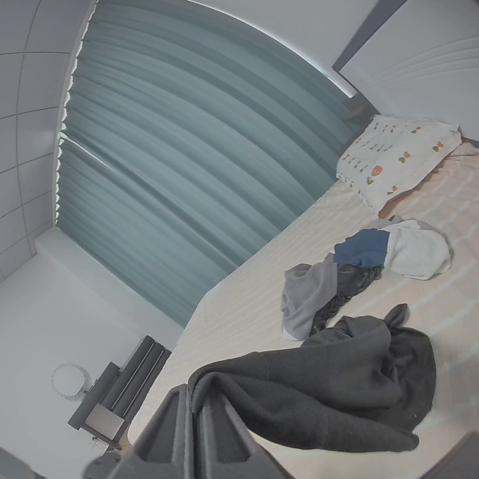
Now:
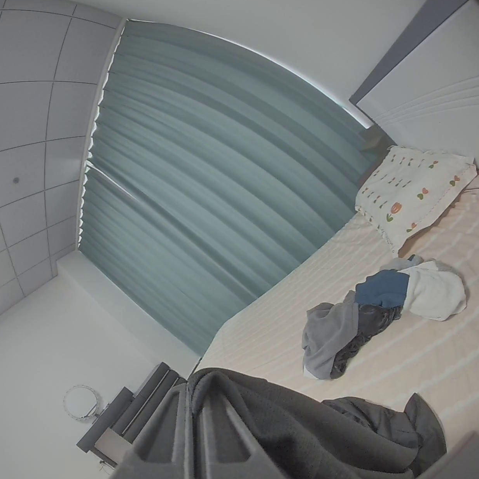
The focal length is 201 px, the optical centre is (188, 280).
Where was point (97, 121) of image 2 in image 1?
[71, 91]
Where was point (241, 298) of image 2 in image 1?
[223, 269]
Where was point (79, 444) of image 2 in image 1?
[70, 422]
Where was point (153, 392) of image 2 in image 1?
[140, 365]
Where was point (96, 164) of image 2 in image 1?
[71, 135]
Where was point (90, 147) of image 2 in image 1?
[64, 118]
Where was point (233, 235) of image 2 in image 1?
[213, 204]
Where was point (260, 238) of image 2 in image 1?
[240, 207]
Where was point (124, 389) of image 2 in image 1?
[110, 364]
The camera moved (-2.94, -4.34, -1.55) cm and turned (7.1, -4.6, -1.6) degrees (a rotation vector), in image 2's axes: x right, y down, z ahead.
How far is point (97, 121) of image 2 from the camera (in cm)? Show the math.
Same point in image 1: (71, 91)
Lens distortion: too large to triangulate
Estimated depth ≈ 175.8 cm
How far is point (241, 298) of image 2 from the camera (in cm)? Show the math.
Same point in image 1: (223, 269)
Lens distortion: small
With the camera's turn undone = (223, 269) rotated by (-7.1, 4.6, 1.6) degrees = (240, 295)
Shift in y = 295 - 298 = -3 px, too small to triangulate
Estimated depth ≈ 215.3 cm
